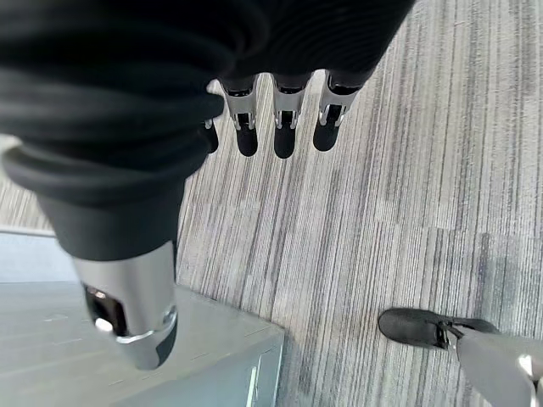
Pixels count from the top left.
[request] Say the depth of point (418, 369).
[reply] 48.6 centimetres
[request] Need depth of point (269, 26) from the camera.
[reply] 6.6 centimetres
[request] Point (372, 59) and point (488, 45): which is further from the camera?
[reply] point (488, 45)
